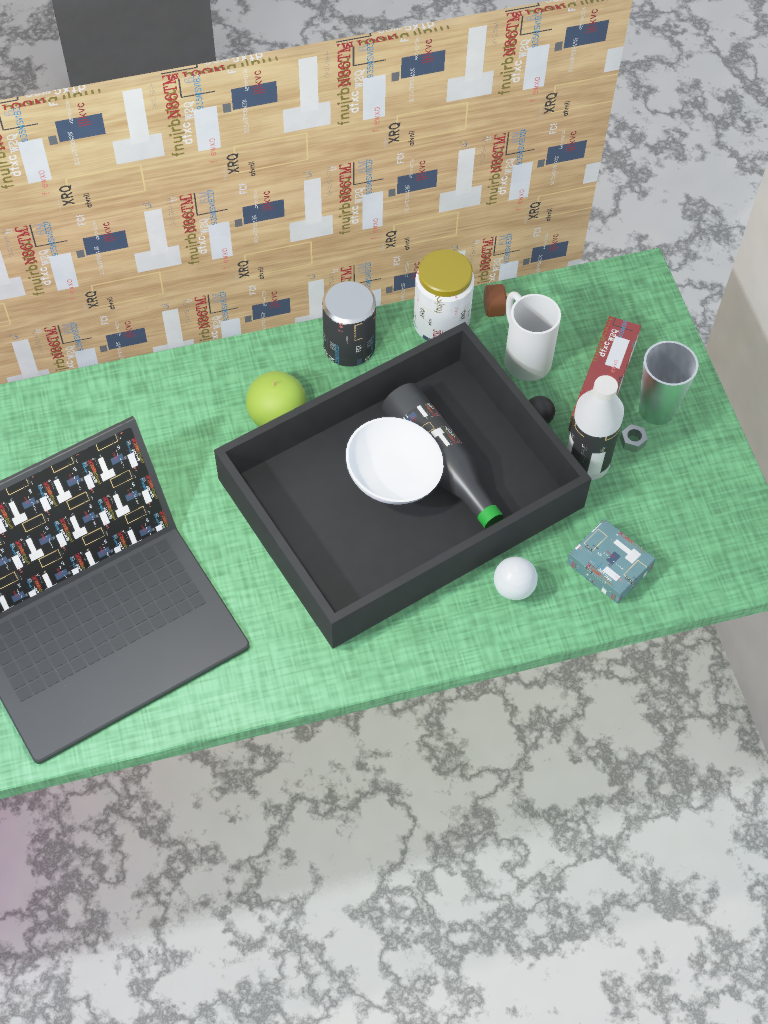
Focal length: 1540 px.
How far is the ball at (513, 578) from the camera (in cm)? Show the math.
True size ~ 5.5 cm
Edge pixels: (494, 578), (537, 578)
Size in the image = 537 - 494 = 43 px
Depth = focal length * true size / size in the image = 1540 * 5.5 / 43 = 197.0 cm
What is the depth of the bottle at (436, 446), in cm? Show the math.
True size ~ 23.6 cm
Edge pixels: (394, 390), (495, 523)
Size in the image = sqrt((495 - 394)**2 + (523 - 390)**2) = 167 px
Depth = focal length * true size / size in the image = 1540 * 23.6 / 167 = 217.6 cm
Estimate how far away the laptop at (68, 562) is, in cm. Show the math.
True size ~ 33.1 cm
Edge pixels: (21, 470), (143, 707)
Size in the image = sqrt((143 - 21)**2 + (707 - 470)**2) = 267 px
Depth = focal length * true size / size in the image = 1540 * 33.1 / 267 = 190.9 cm
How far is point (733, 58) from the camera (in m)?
3.629
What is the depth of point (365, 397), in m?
2.140
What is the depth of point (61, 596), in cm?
200.2
